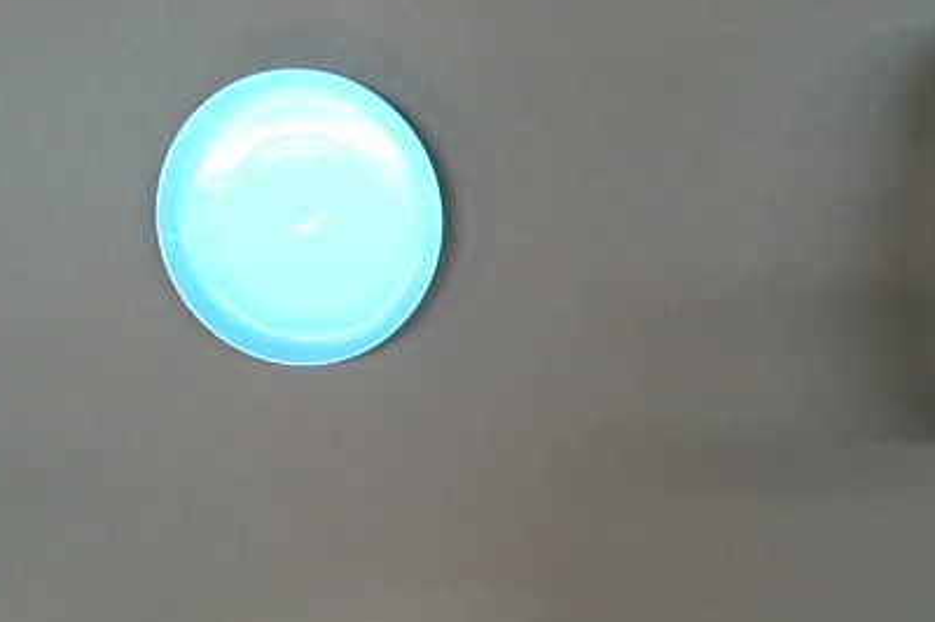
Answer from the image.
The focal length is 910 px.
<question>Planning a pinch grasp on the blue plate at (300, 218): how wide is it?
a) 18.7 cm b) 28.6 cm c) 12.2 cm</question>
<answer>a</answer>
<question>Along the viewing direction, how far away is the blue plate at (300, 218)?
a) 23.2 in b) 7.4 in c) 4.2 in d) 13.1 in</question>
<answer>a</answer>
